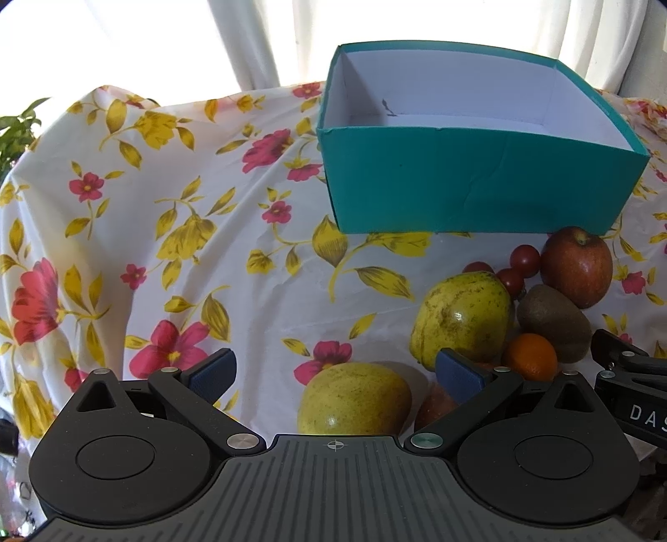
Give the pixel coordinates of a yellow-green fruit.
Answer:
(354,398)

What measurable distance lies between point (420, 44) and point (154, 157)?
0.36 m

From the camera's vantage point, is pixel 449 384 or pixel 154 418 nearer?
pixel 154 418

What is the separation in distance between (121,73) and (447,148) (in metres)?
0.52

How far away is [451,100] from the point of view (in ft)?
1.11

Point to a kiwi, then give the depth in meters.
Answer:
(555, 321), 0.174 meters

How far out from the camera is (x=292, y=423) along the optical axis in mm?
200

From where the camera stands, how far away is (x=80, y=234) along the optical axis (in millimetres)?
251

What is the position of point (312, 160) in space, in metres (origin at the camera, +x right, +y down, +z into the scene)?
(-0.025, -0.132, 0.343)

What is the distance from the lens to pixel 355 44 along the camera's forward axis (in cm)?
29.0

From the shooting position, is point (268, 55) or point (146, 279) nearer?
point (146, 279)

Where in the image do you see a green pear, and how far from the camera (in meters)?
(463,317), 0.167 meters

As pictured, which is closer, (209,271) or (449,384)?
(449,384)

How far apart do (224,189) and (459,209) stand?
26.0 centimetres

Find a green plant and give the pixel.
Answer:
(17, 134)

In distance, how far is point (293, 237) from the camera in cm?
28.6

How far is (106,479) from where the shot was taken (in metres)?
0.04

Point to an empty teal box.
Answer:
(471, 188)

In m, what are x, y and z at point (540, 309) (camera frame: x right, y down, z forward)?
(0.144, 0.024, 0.182)

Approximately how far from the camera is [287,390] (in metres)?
0.21

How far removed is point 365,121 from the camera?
37.0cm

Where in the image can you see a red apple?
(577,267)

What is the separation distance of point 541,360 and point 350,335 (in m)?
0.14
